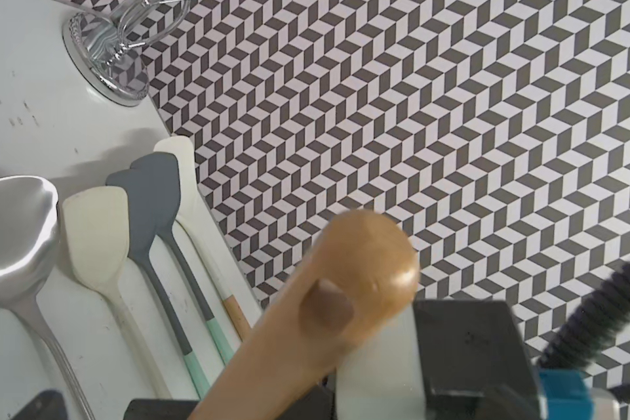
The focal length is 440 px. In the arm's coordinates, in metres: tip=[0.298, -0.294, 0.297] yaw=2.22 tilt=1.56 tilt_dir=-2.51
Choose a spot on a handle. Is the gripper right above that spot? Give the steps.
Handle: at (305, 325)
Spot straight below the gripper: below the image
Offset right in the image ≈ 0.004 m
Offset up in the image ≈ 0.013 m
Image right, in the arm's axes = (cos(yaw), sin(yaw)) = (cos(2.22), sin(2.22)) = (-0.605, 0.797)
Image up, in the arm's axes = (-sin(yaw), cos(yaw)) = (-0.797, -0.605)
Move = offset right × image right + offset up × image up = 0.004 × (-0.605, 0.797) + 0.013 × (-0.797, -0.605) = (-0.013, -0.005) m
Target = tip + move = (0.298, -0.294) + (-0.013, -0.005) = (0.285, -0.299) m
Distance to move = √((-0.013)² + (-0.005)²) = 0.014 m
Lined up (within 0.02 m)? 0.014 < 0.02, so yes
